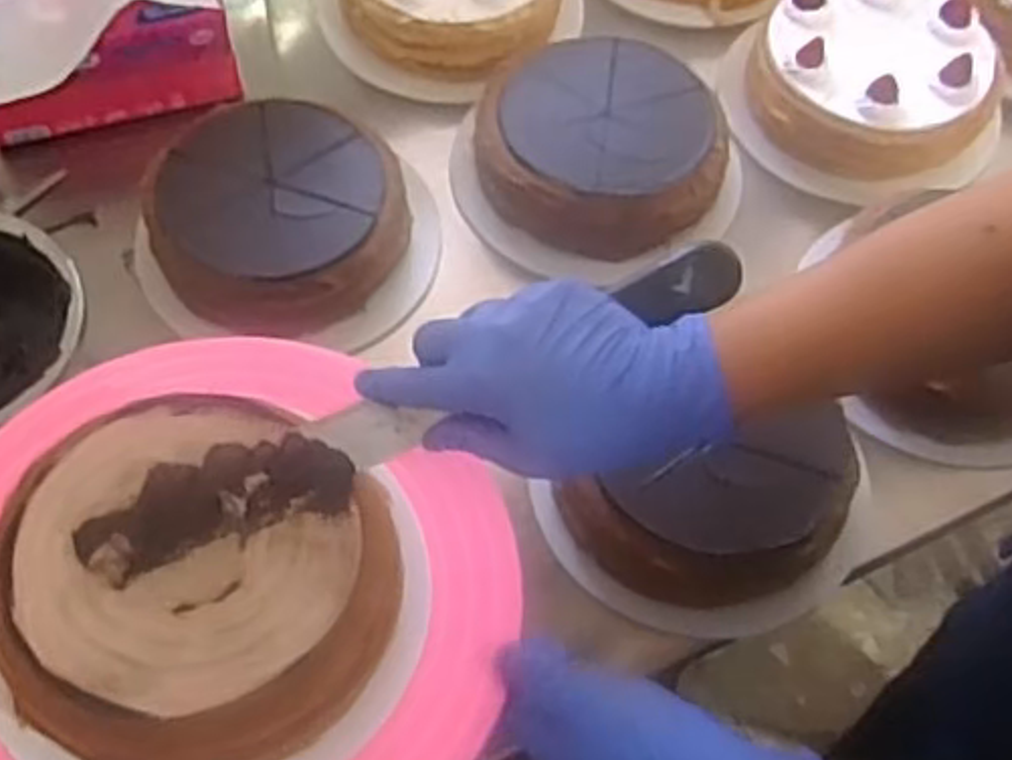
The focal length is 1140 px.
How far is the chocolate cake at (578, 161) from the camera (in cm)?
84.5
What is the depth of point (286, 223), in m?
0.754
